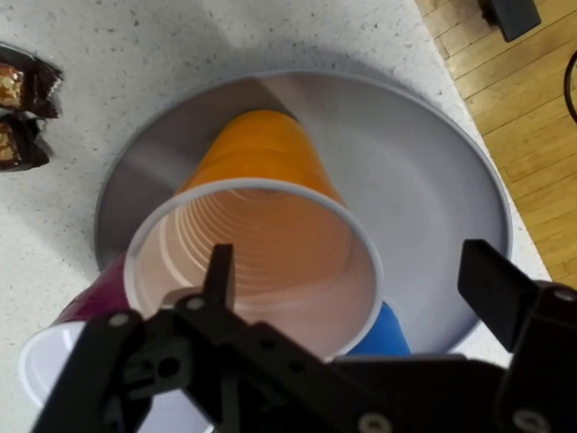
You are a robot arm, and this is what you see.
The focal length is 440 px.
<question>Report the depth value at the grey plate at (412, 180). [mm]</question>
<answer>264 mm.</answer>
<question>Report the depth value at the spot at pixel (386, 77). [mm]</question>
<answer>235 mm.</answer>
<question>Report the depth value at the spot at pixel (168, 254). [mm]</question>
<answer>191 mm.</answer>
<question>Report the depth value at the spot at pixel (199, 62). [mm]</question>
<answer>232 mm.</answer>
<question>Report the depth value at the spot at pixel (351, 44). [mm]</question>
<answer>226 mm.</answer>
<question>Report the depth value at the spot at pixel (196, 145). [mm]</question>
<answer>252 mm.</answer>
